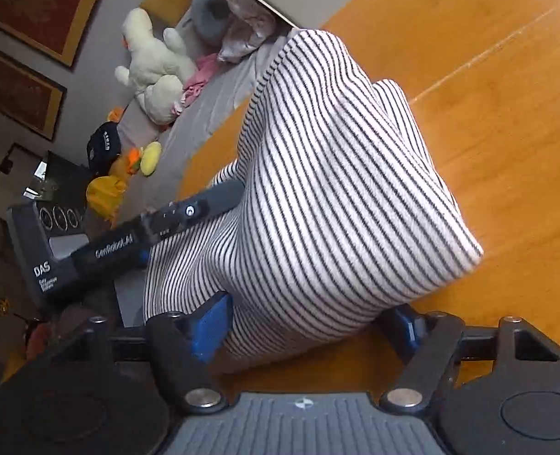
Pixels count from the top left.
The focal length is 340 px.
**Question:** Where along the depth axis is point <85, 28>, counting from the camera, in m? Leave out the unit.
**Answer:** 1.542

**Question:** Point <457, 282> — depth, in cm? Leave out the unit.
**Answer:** 13.4

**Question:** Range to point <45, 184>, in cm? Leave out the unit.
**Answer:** 254.6

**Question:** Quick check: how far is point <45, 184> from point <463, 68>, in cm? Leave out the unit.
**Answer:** 327.5

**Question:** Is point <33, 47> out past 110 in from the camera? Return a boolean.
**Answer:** False

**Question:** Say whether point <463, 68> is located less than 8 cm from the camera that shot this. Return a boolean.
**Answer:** False

